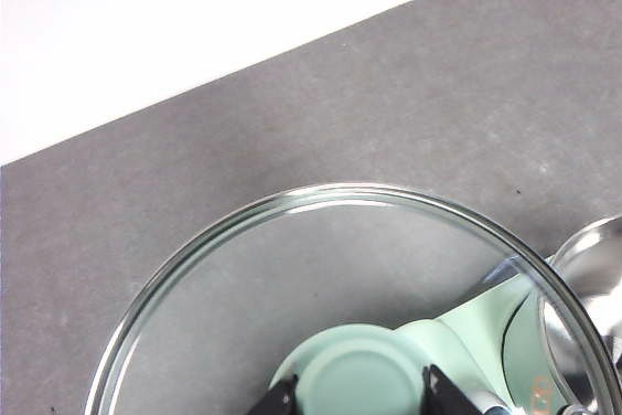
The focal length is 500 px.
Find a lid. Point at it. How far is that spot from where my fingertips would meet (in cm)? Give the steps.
Where the fingertips would meet: pixel (365, 385), depth ≈ 12.3 cm
Lid: pixel (322, 284), depth ≈ 46.7 cm
Ahead = object depth − fingertip depth = 46.7 − 12.3 = 34.4 cm
Right of the fingertips ≈ -3.7 cm
Down from the fingertips ≈ -1.2 cm
Distance = √(ahead² + right² + down²) = √(34.4² + (-3.7)² + (-1.2)²) = 34.6 cm
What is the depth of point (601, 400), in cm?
14.3
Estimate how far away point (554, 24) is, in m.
0.595
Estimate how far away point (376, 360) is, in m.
0.110
